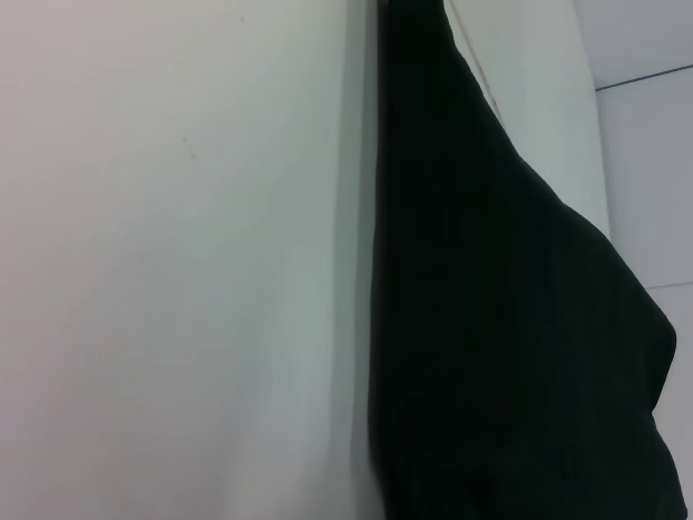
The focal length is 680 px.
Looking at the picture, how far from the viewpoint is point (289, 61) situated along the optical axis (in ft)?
0.65

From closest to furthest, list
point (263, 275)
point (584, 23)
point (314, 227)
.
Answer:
1. point (263, 275)
2. point (314, 227)
3. point (584, 23)

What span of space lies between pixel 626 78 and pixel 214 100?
1.13m

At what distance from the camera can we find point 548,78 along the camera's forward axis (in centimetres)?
68.1

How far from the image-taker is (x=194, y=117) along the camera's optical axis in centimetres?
15.2

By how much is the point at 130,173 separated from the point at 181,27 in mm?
42

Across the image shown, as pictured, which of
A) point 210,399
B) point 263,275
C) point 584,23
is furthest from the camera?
point 584,23

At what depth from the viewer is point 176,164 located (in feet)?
0.47

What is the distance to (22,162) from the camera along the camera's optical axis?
4.33 inches

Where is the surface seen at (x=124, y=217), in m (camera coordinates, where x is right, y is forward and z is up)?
(-0.042, 0.128, 0.008)

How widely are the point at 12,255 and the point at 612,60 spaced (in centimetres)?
116.7

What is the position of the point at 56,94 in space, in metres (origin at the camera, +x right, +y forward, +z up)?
(-0.050, 0.118, 0.029)

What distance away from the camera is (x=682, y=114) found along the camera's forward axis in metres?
1.07

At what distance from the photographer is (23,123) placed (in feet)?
0.37

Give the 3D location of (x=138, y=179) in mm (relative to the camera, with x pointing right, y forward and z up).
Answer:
(-41, 133, 16)

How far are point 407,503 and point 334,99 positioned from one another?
0.13m

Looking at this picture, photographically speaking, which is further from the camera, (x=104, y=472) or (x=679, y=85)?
(x=679, y=85)

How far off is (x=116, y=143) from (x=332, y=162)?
0.09 m

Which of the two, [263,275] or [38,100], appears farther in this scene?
[263,275]

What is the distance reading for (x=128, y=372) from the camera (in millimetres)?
123

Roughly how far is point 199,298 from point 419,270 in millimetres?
123

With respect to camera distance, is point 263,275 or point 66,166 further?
point 263,275

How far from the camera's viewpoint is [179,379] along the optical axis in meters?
0.13
